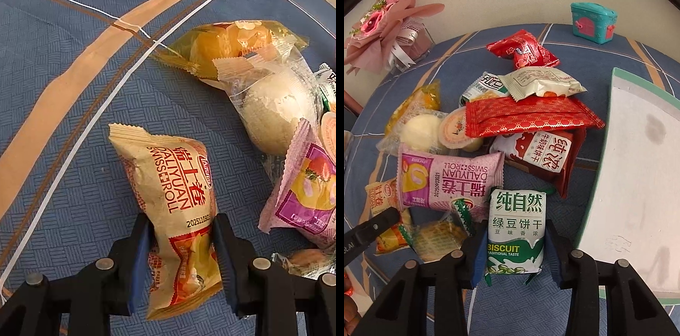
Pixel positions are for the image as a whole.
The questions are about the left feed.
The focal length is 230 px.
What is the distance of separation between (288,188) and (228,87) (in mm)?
66

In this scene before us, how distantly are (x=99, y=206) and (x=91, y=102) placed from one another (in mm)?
70

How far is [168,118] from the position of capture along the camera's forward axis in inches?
6.23

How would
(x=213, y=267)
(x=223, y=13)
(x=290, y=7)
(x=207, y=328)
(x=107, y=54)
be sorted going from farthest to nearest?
(x=290, y=7) → (x=223, y=13) → (x=107, y=54) → (x=207, y=328) → (x=213, y=267)

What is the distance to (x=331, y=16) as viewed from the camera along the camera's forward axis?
0.872 feet

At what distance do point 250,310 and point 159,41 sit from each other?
191 mm

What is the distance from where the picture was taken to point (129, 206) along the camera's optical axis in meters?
0.139

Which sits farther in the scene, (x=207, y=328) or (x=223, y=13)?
(x=223, y=13)

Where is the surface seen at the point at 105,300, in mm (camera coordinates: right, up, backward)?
(-20, -43, -65)

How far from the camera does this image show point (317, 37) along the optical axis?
22.9cm

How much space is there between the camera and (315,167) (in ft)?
0.380

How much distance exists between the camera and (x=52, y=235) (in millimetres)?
125

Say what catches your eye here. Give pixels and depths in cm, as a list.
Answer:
- blue checked cloth (28,89): 14.3 cm
- tan Swiss roll packet (169,196): 10.6 cm
- yellow cake packet (230,48): 12.9 cm

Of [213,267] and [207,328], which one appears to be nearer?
[213,267]

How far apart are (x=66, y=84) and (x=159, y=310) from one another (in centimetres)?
15.4

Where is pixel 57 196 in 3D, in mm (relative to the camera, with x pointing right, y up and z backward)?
(-68, -18, -132)

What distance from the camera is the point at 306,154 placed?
118 mm

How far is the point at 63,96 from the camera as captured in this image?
0.147 meters
